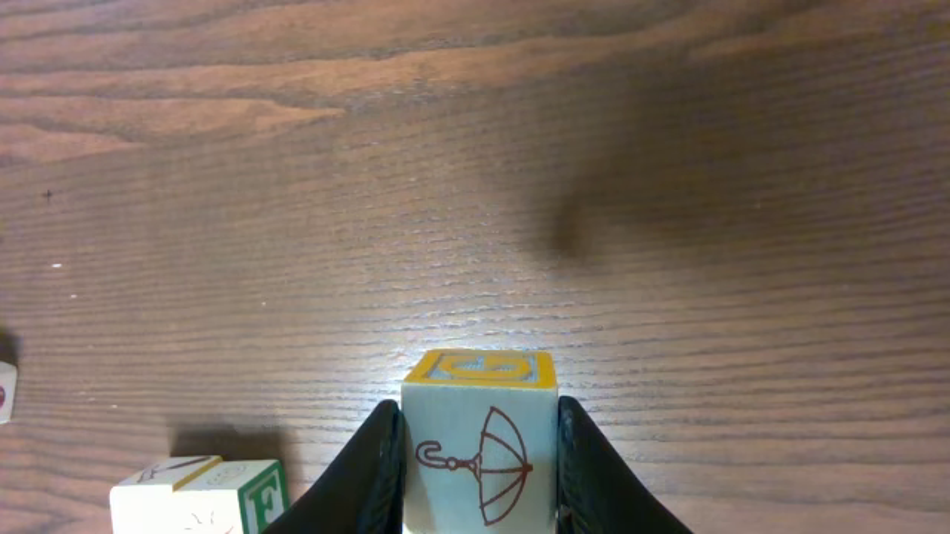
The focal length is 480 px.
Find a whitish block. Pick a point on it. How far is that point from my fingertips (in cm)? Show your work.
Where the fingertips would meet: pixel (469, 441), depth: about 9.5 cm
Whitish block: pixel (480, 393), depth: about 8.6 cm
Forward = object depth - fingertip depth = 8.6 - 9.5 = -0.9 cm
Right of the fingertips: about 0.2 cm
Down from the fingertips: about -1.2 cm
Distance = sqrt(forward^2 + right^2 + down^2) = sqrt((-0.9)^2 + 0.2^2 + (-1.2)^2) = 1.5 cm
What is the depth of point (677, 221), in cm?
17.8
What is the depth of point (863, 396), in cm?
16.7
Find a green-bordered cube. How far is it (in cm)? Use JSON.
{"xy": [232, 502], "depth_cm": 18.7}
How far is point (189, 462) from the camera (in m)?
0.217
